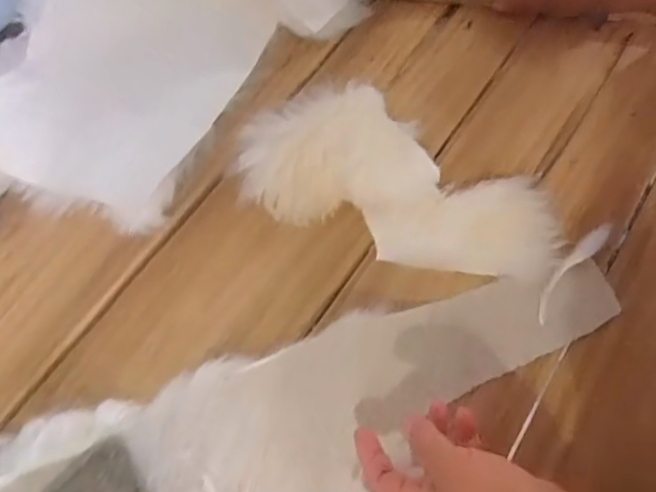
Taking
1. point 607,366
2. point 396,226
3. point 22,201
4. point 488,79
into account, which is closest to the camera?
point 607,366

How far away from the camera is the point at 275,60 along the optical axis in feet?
1.91

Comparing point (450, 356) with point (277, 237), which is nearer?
point (450, 356)

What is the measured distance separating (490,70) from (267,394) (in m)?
0.38

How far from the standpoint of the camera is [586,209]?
1.400 feet

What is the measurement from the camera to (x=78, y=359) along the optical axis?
507 mm

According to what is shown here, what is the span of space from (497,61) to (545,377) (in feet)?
1.05

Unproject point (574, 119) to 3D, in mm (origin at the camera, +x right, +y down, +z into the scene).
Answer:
(246, -126, 475)

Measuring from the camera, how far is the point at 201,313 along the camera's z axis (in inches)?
19.33

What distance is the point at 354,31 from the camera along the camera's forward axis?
565mm

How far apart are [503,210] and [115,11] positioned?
48.1cm

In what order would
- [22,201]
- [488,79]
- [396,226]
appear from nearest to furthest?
1. [396,226]
2. [488,79]
3. [22,201]

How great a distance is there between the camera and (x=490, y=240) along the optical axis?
43.7cm

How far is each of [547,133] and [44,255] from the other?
51.5 centimetres

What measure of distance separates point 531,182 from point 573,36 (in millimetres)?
184

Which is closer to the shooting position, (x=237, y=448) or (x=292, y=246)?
(x=237, y=448)

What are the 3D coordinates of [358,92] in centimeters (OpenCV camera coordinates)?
(3.3, -16.2, 52.8)

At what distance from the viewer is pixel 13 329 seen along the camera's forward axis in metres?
0.54

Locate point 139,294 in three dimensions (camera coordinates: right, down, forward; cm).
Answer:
(-16.9, 4.1, 51.1)

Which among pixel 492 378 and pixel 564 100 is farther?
pixel 564 100

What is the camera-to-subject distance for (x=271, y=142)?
0.51m

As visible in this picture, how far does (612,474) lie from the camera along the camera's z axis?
0.38m

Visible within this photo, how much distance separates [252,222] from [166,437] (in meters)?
0.19
